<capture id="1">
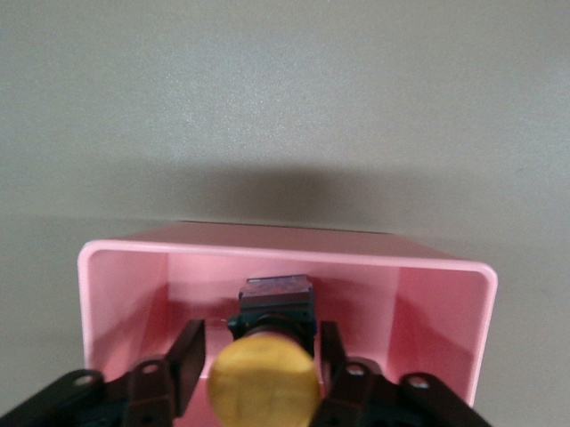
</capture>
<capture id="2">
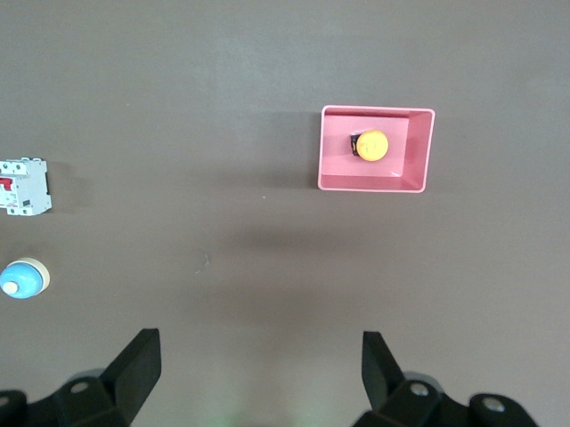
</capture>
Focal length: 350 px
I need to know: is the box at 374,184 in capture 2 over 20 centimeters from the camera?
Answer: yes
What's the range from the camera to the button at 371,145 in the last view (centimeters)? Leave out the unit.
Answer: 43.3
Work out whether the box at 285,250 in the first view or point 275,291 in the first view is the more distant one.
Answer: point 275,291 in the first view
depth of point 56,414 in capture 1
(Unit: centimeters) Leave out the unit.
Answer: 9.4
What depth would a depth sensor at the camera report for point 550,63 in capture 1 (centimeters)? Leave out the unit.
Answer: 17.8
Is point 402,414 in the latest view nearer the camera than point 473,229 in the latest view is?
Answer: yes
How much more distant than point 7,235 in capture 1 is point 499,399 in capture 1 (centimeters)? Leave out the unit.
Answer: 2.8
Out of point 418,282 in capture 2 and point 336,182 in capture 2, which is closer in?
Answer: point 336,182 in capture 2
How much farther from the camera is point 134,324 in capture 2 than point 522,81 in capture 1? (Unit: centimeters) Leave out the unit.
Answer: 41.3
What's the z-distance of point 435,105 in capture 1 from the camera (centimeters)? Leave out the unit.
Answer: 18.0
